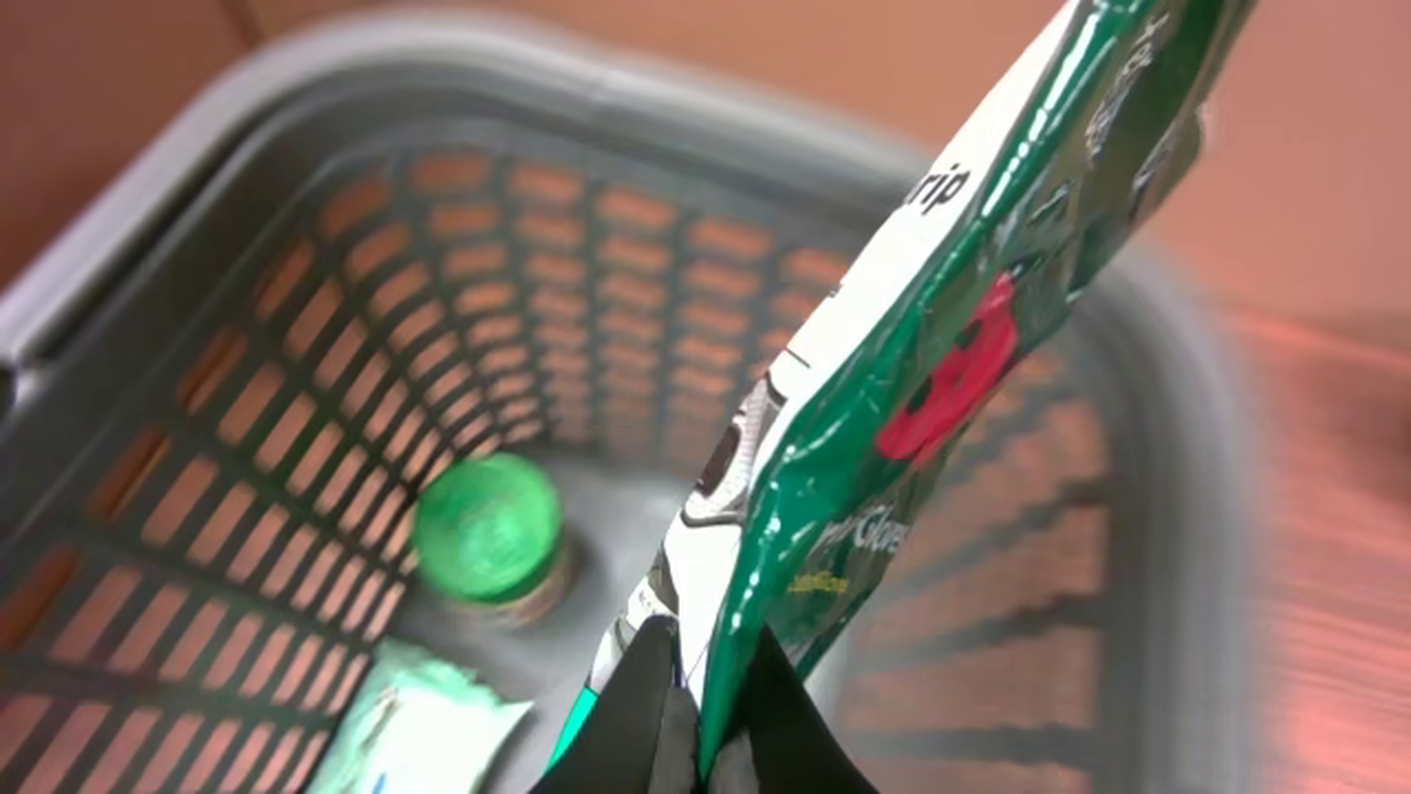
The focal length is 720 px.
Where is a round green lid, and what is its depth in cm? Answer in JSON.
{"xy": [488, 508], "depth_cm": 32.4}
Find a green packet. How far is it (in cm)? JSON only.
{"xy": [825, 510], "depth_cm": 9.2}
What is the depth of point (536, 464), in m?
0.414
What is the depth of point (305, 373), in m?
0.252
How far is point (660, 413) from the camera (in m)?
0.361
